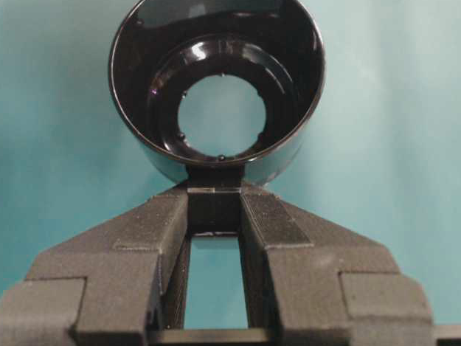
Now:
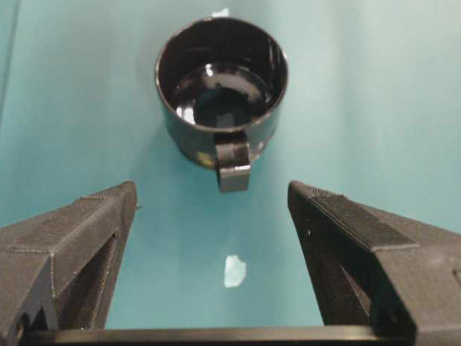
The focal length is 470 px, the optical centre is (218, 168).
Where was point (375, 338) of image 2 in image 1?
on the gripper
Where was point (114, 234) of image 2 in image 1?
on the gripper
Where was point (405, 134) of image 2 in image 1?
out of view
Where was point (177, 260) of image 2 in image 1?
out of view
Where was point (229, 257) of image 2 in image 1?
out of view
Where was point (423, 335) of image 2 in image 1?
on the gripper
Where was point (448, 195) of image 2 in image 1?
out of view
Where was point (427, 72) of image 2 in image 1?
out of view
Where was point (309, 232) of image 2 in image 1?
on the gripper
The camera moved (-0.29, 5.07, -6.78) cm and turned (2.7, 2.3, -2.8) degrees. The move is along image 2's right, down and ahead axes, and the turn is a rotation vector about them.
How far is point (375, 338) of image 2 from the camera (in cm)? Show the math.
In image 1: it moves with the camera, so can't triangulate
Depth ~ 8.2 cm
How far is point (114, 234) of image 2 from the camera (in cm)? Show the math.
In image 1: it moves with the camera, so can't triangulate
Depth ~ 14.0 cm
